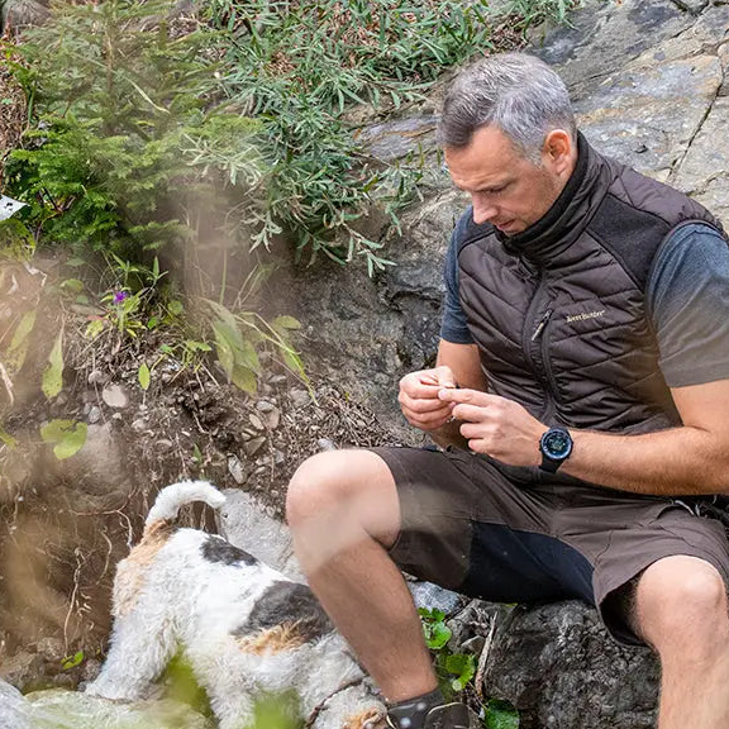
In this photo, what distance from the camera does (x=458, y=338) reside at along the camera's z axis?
3.57m

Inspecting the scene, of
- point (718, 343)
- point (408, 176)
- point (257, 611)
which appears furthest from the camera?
point (408, 176)

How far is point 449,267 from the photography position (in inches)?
138

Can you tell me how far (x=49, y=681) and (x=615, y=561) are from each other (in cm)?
195

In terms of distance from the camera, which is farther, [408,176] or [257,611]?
[408,176]

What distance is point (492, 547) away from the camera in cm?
338

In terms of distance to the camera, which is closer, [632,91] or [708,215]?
[708,215]

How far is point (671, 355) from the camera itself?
3.00 meters

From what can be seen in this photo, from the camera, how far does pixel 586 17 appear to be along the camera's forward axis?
199 inches

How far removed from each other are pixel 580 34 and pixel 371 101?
0.93 m

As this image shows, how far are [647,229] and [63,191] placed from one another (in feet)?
6.74

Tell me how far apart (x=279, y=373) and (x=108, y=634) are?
1.12 meters

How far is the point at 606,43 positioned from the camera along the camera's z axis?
489 cm

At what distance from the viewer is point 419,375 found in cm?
330

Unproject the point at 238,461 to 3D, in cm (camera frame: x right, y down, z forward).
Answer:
(-45, 35, 436)

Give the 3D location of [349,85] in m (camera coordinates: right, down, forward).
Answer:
(-0.06, -1.06, 4.61)

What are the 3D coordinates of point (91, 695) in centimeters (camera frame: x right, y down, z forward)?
(-84, 101, 374)

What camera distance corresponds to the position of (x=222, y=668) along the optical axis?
358 cm

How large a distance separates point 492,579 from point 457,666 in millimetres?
533

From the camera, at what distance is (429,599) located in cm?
405

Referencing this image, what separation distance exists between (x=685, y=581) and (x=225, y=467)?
1.92 metres

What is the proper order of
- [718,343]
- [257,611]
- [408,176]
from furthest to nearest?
[408,176] → [257,611] → [718,343]

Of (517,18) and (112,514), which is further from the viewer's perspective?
(517,18)
